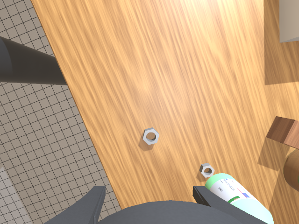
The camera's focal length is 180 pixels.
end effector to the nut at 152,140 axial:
4.6 in.
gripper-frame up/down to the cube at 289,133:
0.7 in up.
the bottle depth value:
7.8 in.
